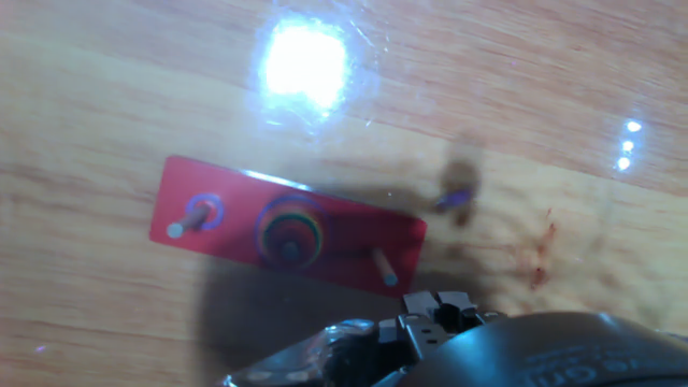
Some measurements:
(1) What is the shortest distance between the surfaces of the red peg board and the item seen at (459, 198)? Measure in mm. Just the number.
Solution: 15
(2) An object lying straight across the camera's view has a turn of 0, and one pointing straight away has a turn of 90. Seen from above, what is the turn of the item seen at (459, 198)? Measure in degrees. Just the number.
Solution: 14
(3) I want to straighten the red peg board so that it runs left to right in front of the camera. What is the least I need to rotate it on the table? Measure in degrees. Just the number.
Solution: 15
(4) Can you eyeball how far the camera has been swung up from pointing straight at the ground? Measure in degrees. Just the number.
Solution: 9
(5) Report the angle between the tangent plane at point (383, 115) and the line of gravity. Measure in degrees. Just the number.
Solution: 90
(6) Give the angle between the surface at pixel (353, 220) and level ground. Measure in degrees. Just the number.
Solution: 1
